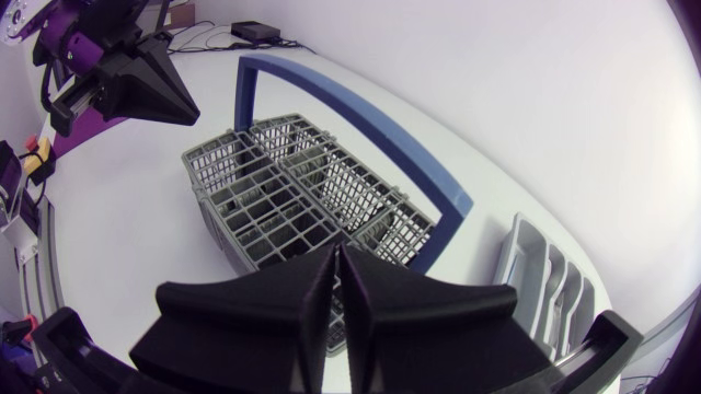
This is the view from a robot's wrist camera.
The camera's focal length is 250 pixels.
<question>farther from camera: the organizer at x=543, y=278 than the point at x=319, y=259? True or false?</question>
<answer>true</answer>
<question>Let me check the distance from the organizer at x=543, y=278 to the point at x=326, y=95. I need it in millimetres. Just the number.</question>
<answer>402</answer>
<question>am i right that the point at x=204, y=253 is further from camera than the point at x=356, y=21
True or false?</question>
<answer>false</answer>
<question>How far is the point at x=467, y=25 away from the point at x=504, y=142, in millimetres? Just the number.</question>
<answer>315</answer>
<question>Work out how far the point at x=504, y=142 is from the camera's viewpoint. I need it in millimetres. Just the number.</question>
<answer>540</answer>
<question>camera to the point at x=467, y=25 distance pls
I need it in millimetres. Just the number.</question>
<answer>465</answer>
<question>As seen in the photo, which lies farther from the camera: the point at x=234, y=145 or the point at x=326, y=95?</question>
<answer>point at x=234, y=145</answer>
